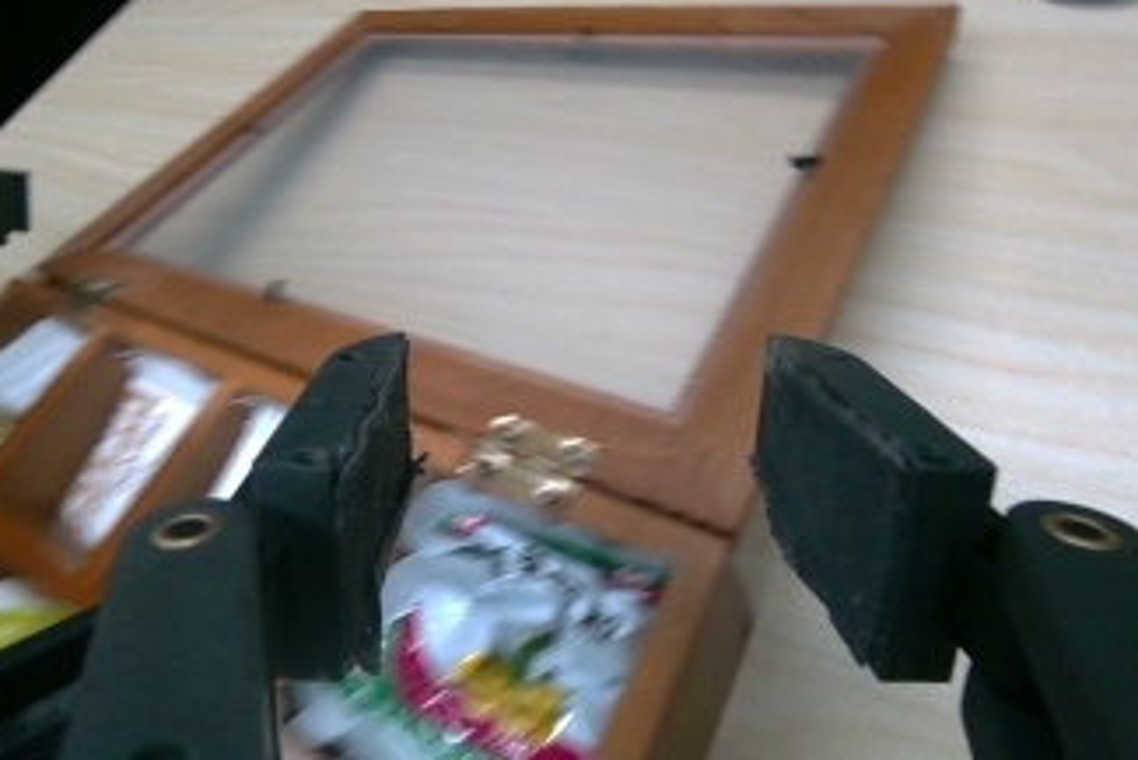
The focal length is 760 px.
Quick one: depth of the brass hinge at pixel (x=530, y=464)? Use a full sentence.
The brass hinge at pixel (x=530, y=464) lies at roughly 6.0 in from the camera.
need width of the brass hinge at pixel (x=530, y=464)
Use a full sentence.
The estimated width of the brass hinge at pixel (x=530, y=464) is 0.6 in.
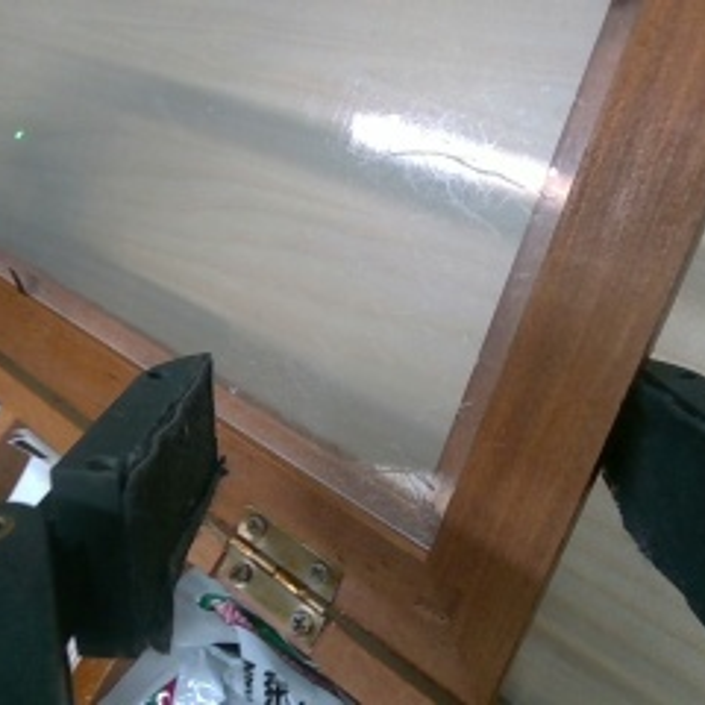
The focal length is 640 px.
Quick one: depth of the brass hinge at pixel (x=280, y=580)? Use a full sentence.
The brass hinge at pixel (x=280, y=580) lies at roughly 4.7 in from the camera.
